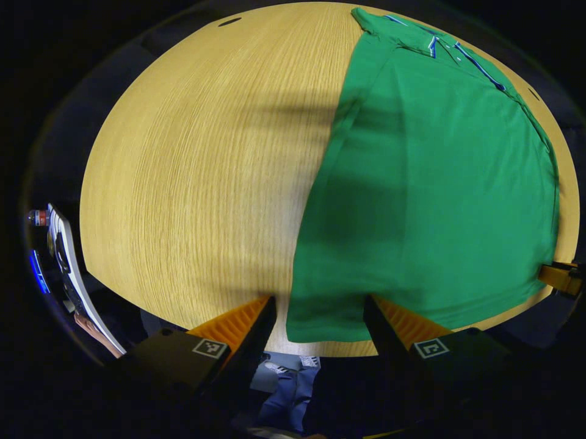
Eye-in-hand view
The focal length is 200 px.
Operator: Is the shirt at (430, 201) or is the surface at (225, 297) the farther one from the camera?
Robot: the surface at (225, 297)
Operator: What distance separates the surface at (486, 222) from the shirt at (430, 201), in centimeters?
Robot: 7.1cm
Operator: I want to know how far the surface at (225, 297) is from the surface at (306, 220). Answer in centimeters.
Robot: 9.8cm
Operator: Quick one: depth of the surface at (486, 222), in centimeters?
Robot: 10.9cm
Operator: Find the depth of the surface at (295, 267). Answer in centimeters.
Robot: 13.4cm
Operator: Report the depth value at the surface at (251, 253). Answer in centimeters.
Robot: 13.9cm
Operator: Please determine how far apart the surface at (477, 182) and the surface at (172, 227) are. Answer in centimeters.
Robot: 27.4cm
Operator: How much is the distance from the surface at (295, 267) to the surface at (251, 253), in centimeters?
Robot: 3.4cm
